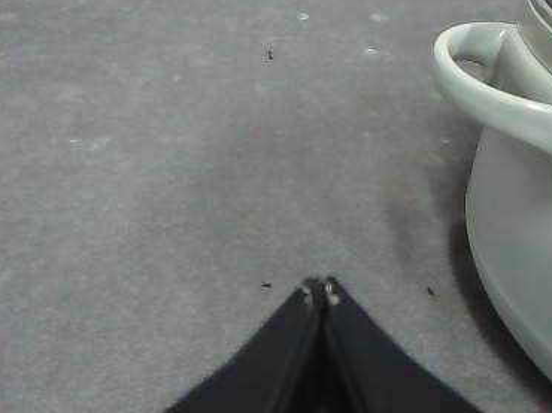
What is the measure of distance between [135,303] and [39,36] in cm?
30.7

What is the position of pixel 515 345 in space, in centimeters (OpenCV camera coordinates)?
(10.0, 5.8, 28.3)

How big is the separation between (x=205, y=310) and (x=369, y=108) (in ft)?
0.670

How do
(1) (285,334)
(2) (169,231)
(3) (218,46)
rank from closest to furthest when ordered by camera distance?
1. (1) (285,334)
2. (2) (169,231)
3. (3) (218,46)

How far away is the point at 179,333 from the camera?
28.7 centimetres

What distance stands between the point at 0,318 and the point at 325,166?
0.183m

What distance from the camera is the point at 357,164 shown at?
0.389 meters

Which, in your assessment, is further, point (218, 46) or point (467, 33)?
point (218, 46)

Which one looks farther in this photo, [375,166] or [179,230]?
[375,166]

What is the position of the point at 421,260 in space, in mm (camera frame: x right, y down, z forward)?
(70, 26, 324)

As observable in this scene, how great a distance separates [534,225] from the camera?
227mm

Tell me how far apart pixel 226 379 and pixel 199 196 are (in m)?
0.274

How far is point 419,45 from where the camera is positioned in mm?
526

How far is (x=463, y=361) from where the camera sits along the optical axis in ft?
0.906

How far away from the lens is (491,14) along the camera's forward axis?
0.583 meters

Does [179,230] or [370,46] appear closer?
[179,230]

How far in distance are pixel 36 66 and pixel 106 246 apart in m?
0.210

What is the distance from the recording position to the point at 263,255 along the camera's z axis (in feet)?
1.068

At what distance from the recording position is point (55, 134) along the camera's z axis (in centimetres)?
40.9

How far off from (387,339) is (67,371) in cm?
19.9

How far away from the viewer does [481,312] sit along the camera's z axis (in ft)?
0.975

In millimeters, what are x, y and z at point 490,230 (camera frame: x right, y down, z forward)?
(83, 9, 259)

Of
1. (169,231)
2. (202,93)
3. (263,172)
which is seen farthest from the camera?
(202,93)
